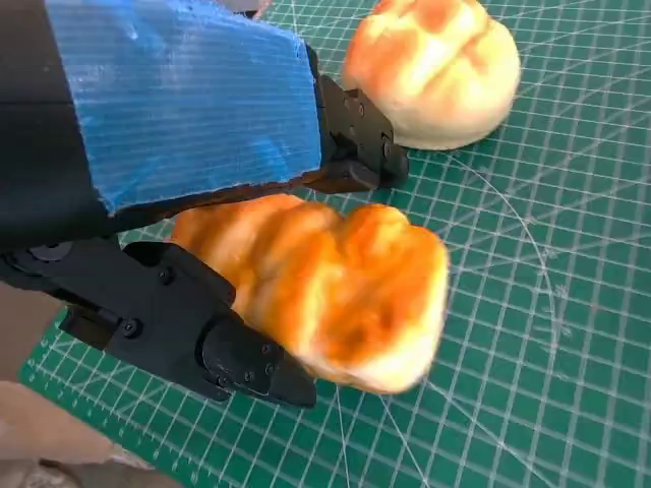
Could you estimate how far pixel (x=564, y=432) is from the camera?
0.131 meters
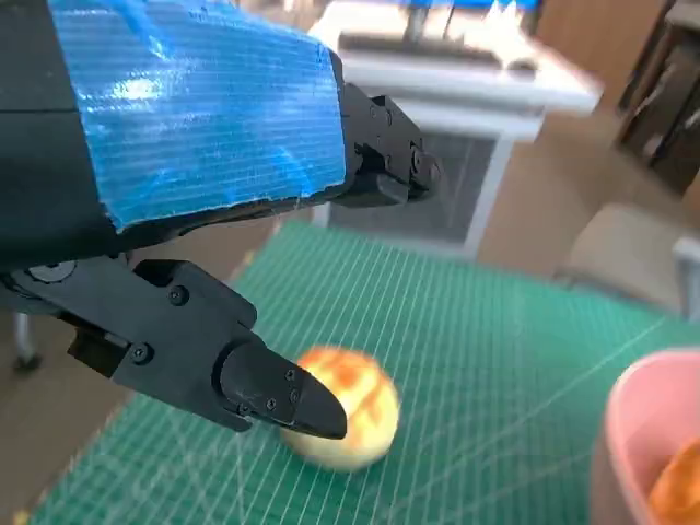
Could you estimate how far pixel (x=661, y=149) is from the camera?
2.668 meters
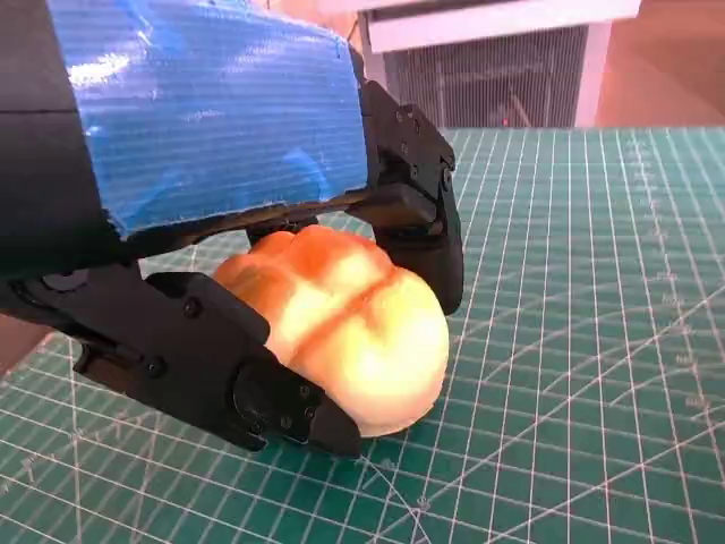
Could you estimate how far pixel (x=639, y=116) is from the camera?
2.016 meters
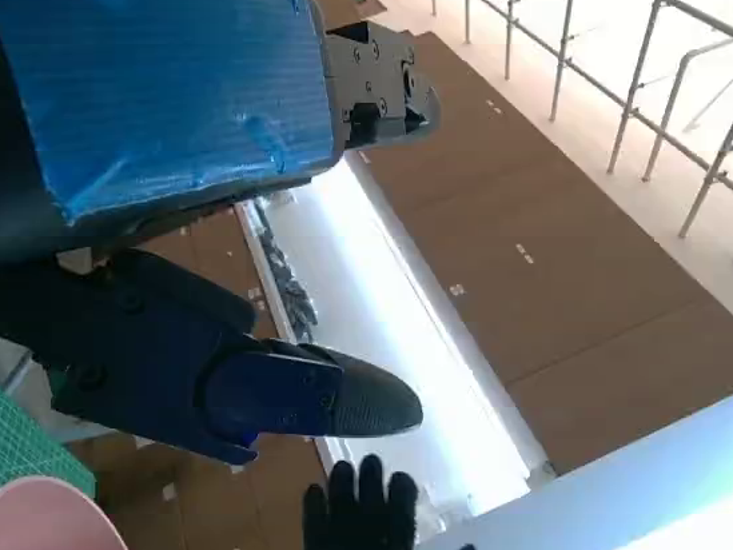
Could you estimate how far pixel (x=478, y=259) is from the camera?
2.300 meters
